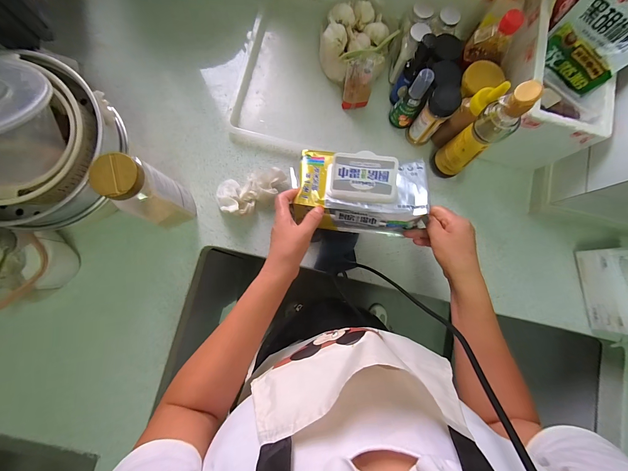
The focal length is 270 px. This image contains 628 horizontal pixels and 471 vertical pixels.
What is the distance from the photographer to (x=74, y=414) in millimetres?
512

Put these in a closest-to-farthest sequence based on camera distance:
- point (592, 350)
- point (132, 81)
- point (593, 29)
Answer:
point (593, 29) < point (132, 81) < point (592, 350)

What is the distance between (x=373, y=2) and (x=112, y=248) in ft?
2.43

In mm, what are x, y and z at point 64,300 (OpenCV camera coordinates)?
(-490, 127, 534)

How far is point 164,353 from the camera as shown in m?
0.53

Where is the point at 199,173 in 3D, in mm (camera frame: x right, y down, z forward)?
(-246, -133, 582)

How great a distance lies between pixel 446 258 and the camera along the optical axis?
38.1 cm

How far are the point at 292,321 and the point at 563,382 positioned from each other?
0.82 m

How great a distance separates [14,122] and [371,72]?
1.834 ft

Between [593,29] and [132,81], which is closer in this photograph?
[593,29]

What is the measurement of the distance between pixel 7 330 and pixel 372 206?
72.8 centimetres

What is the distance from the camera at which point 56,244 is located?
501mm

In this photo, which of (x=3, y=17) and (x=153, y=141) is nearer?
(x=3, y=17)

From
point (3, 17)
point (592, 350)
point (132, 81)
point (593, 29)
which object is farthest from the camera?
point (592, 350)

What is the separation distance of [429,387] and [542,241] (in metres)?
0.53

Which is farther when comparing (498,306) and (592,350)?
(592,350)

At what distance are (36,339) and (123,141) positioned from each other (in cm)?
42.7

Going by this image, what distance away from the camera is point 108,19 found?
606 mm

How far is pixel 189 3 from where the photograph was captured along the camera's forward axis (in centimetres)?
62.3

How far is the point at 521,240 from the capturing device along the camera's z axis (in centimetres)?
58.9

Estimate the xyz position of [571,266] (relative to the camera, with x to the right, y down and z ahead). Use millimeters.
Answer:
(561, 68, 592)

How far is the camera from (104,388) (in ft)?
1.72

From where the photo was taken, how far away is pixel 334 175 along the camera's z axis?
41.5 centimetres
